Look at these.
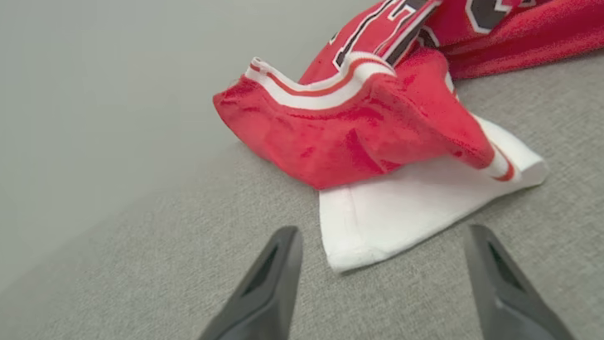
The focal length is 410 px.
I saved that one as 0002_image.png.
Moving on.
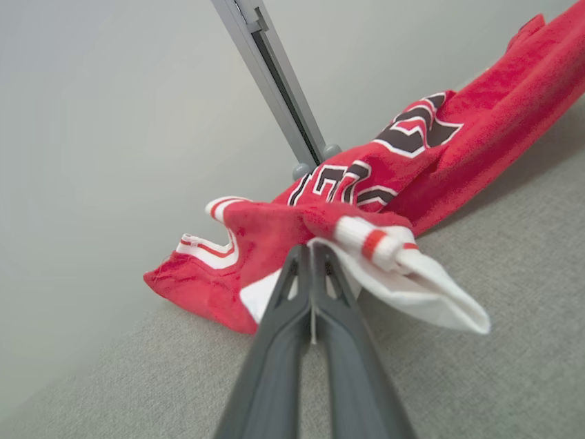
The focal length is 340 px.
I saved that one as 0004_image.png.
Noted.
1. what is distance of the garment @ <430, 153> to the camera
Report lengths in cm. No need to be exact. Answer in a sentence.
In this image, the depth of the garment @ <430, 153> is roughly 19 centimetres.
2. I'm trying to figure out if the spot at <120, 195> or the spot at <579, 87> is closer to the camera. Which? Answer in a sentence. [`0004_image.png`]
Between the spot at <579, 87> and the spot at <120, 195>, the nearer to the camera turns out to be the spot at <579, 87>.
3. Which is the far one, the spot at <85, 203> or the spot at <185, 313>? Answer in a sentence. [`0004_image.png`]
Given the spot at <85, 203> and the spot at <185, 313>, the farther one from the lens is the spot at <85, 203>.
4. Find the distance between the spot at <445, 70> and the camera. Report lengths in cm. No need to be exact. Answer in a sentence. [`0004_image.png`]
From the lens, the spot at <445, 70> is about 69 centimetres away.
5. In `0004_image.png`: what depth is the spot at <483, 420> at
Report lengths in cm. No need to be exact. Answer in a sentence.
In camera coordinates, the spot at <483, 420> has a depth of 13 centimetres.
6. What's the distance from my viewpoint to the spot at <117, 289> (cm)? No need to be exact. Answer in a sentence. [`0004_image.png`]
Along the camera's viewing axis, the spot at <117, 289> is 62 centimetres out.
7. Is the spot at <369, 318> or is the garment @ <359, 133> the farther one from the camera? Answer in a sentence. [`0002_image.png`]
Of the spot at <369, 318> and the garment @ <359, 133>, the one with the larger depth is the garment @ <359, 133>.
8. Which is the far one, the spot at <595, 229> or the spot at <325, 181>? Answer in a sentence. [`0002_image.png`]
Of the spot at <595, 229> and the spot at <325, 181>, the one with the larger depth is the spot at <325, 181>.
